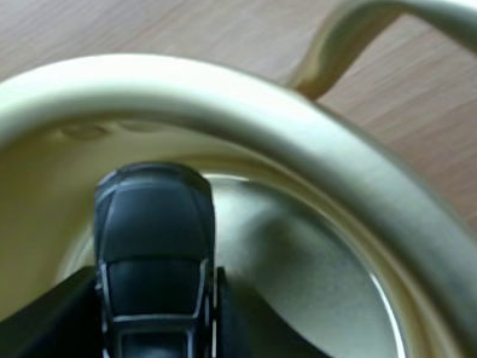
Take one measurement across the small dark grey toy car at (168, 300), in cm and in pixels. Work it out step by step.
Actual span ≈ 2.4 cm
Edge pixels: (100, 300), (213, 300)
Span in pixels = 213 - 100 = 113 px
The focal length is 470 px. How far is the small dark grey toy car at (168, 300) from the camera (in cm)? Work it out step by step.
Distance from the camera = focal length · actual span / span in pixels = 470 · 2.4 / 113 = 10.0 cm
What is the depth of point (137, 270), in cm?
9.7
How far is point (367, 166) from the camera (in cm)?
7.6
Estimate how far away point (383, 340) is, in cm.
13.4
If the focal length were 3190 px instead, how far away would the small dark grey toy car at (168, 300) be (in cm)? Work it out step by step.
Distance from the camera = focal length · actual span / span in pixels = 3190 · 2.4 / 113 = 67.8 cm
